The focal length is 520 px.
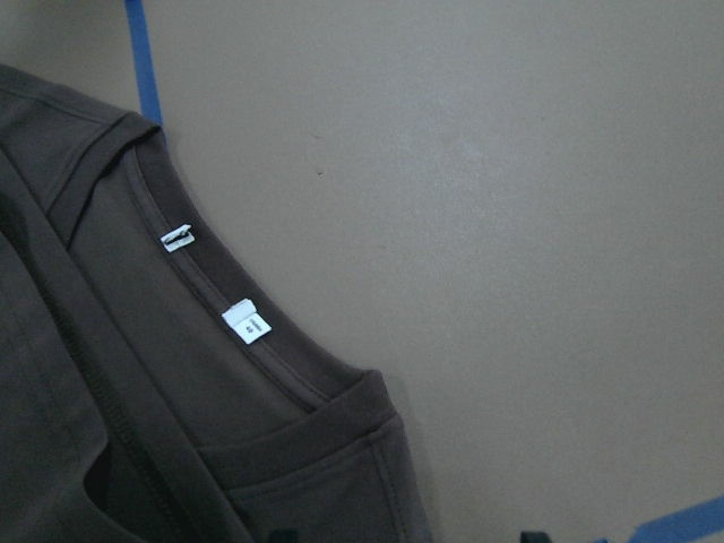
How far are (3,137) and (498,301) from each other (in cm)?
27.1

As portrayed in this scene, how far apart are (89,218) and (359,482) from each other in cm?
17.9

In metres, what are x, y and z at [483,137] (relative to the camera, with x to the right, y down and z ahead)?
(0.059, -0.065, 0.256)

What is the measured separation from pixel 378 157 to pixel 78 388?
169mm

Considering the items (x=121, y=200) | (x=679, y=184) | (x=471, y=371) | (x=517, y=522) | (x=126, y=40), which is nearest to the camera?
(x=517, y=522)

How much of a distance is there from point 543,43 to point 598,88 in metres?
0.039

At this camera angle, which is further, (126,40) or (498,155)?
(126,40)

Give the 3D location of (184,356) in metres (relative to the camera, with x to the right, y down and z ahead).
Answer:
(-0.076, 0.037, 0.223)

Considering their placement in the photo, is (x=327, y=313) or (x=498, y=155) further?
(x=498, y=155)

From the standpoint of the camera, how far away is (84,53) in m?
0.300

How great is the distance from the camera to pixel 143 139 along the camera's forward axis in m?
0.271

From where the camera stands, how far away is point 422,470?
0.652ft

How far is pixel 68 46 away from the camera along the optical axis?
304 mm

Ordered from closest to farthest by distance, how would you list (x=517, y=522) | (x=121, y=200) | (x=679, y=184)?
(x=517, y=522) < (x=679, y=184) < (x=121, y=200)

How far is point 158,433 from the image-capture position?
211 mm

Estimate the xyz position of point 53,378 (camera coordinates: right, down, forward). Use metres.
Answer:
(-0.132, 0.046, 0.223)

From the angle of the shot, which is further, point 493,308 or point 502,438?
point 493,308

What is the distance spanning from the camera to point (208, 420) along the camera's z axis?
0.212 metres

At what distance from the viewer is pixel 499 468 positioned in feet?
0.645

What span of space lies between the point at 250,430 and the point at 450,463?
0.080 metres

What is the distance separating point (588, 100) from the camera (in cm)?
25.9

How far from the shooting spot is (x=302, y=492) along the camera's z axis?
19.8 cm

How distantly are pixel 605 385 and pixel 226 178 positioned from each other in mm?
194
